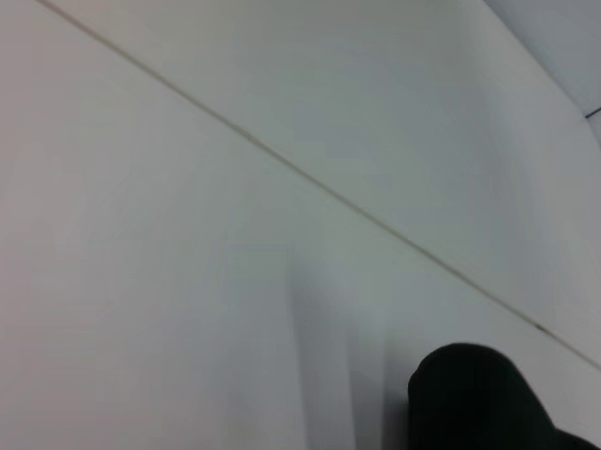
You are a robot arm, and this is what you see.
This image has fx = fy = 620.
Question: If I'm looking through this camera, how far away is the spot at <225, 97>, in centimetres? Number only.
Answer: 30.0

Question: Is the spot at <326, 272> less than 70 centimeters out from the lens?
Answer: yes

Question: Which is the more faraway one, the spot at <363, 64> or the spot at <214, 77>?
Answer: spot at <363, 64>

Question: What's the z-distance of the spot at <390, 361> from the camera, in centimetres? Number only.
Answer: 29.4

Question: Between the spot at <539, 0> and the spot at <173, 398>, which is at greater depth?
Answer: spot at <539, 0>

